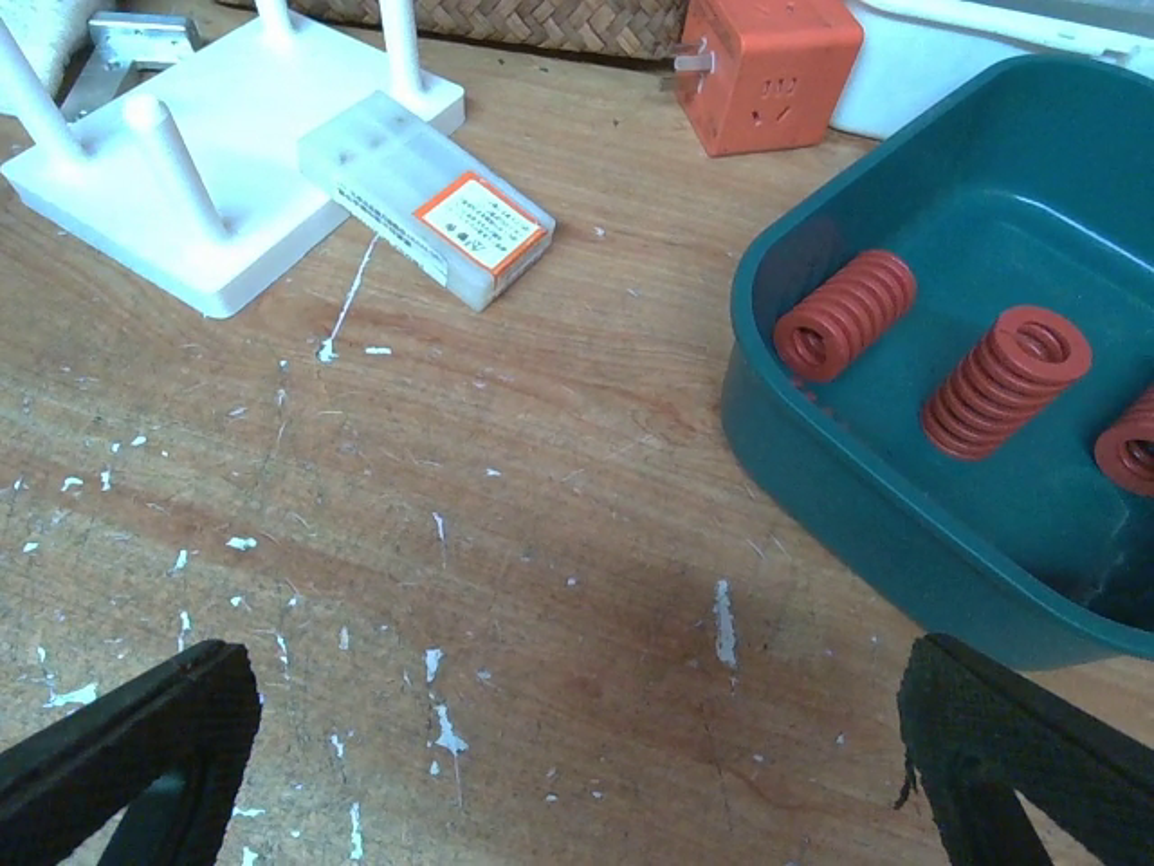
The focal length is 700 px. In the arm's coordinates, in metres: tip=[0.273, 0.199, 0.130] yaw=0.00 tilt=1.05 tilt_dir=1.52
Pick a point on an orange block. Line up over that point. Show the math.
Orange block: pixel (783, 53)
Spot straight below the gripper: (546, 780)
Offset right in the picture ≈ 0.091 m
Offset up in the picture ≈ 0.273 m
Picture right, in the arm's axes = (cos(yaw), sin(yaw)) = (cos(0.00), sin(0.00)) = (1.000, 0.000)
Picture up, in the arm's axes = (-sin(yaw), cos(yaw)) = (0.000, 1.000)
Move = offset right · picture right + offset up · picture up = 0.091 · (1.000, 0.000) + 0.273 · (0.000, 1.000) = (0.091, 0.273) m
Goal = tip + move = (0.273, 0.199) + (0.091, 0.273) = (0.364, 0.472) m
Length of the move = √(0.091² + 0.273²) = 0.288 m
Lined up before the move (within 0.02 m)? 0.288 ≥ 0.02, so no
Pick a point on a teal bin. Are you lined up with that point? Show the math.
Teal bin: pixel (1012, 193)
Spot straight below the gripper: (546, 780)
Offset right in the picture ≈ 0.210 m
Offset up in the picture ≈ 0.248 m
Picture right, in the arm's axes = (cos(yaw), sin(yaw)) = (cos(0.00), sin(0.00)) = (1.000, 0.000)
Picture up, in the arm's axes = (-sin(yaw), cos(yaw)) = (0.000, 1.000)
Move = offset right · picture right + offset up · picture up = 0.210 · (1.000, 0.000) + 0.248 · (0.000, 1.000) = (0.210, 0.248) m
Goal = tip + move = (0.273, 0.199) + (0.210, 0.248) = (0.483, 0.447) m
Length of the move = √(0.210² + 0.248²) = 0.325 m
Lined up (within 0.02 m)? 0.325 ≥ 0.02, so no
